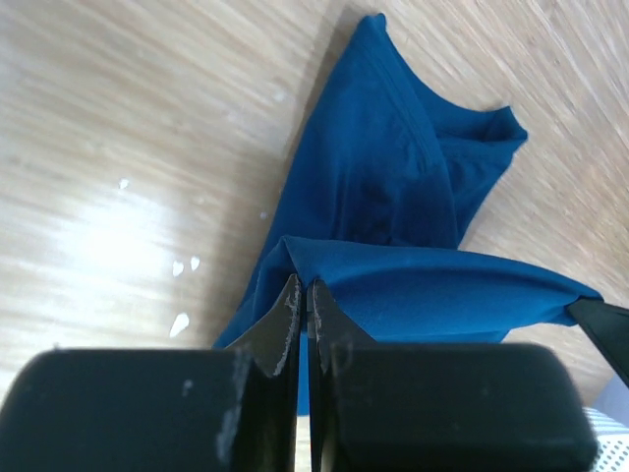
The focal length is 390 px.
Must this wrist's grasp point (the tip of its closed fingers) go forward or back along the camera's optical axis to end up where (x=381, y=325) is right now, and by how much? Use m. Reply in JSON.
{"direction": "forward", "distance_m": 0.044}

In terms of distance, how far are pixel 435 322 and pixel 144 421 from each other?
7.70 inches

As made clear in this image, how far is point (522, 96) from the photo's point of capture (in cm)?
30.0

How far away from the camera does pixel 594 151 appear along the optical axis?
0.371m

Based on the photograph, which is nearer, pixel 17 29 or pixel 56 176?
pixel 17 29

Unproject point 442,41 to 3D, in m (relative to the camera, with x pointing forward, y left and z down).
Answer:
(0.250, -0.083, -0.128)

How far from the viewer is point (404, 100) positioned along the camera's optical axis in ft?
0.804

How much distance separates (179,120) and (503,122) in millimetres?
234

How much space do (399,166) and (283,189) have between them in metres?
0.084

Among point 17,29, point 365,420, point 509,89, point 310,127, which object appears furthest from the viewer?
point 509,89

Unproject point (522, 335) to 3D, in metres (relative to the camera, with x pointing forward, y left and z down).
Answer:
(0.459, -0.248, 0.117)

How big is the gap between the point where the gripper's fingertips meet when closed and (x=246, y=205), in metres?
0.103

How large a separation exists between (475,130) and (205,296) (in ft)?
0.746

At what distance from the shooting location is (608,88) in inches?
13.47

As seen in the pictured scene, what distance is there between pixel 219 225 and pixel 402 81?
144 mm

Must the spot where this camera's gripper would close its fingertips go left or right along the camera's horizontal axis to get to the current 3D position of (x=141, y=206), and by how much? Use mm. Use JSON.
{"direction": "left", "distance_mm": 92}

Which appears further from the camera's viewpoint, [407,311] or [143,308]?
[143,308]

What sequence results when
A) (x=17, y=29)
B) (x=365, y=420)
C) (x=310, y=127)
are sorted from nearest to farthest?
(x=365, y=420) → (x=17, y=29) → (x=310, y=127)

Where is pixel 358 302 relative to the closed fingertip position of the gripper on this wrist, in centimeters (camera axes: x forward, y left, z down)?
(3.9, -2.4, 1.3)

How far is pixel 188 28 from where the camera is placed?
0.186 metres

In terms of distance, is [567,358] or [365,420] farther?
[567,358]

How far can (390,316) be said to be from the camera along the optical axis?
0.195 meters

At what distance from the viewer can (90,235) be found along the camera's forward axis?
0.205m

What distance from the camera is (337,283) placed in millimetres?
173

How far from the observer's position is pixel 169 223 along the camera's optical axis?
22.1cm

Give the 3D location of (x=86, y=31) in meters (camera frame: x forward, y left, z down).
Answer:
(0.169, 0.102, -0.092)

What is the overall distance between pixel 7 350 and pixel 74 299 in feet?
0.144
